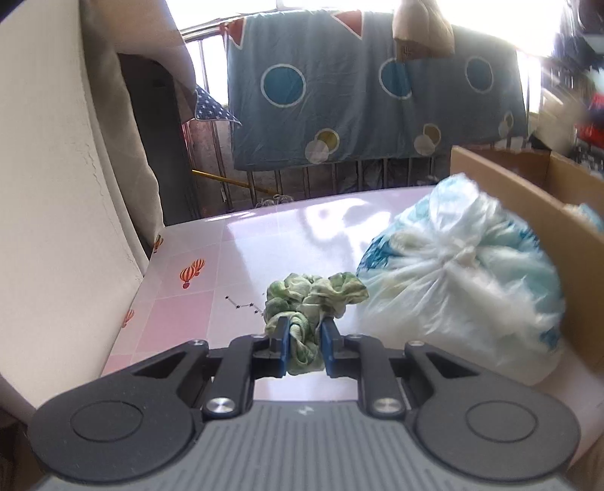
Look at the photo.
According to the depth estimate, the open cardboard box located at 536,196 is 22.6 centimeters from the camera.
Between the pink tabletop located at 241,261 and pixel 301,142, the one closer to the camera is the pink tabletop located at 241,261.
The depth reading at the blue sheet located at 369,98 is 122.0 centimeters.
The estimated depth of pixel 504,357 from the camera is 16.4 centimeters.
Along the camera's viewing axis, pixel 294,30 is 102.2 centimeters out.
